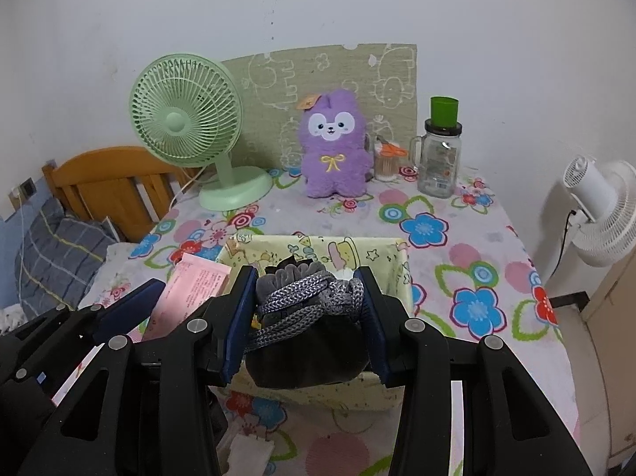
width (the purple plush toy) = 0.120 metres.
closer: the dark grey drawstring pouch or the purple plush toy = The dark grey drawstring pouch.
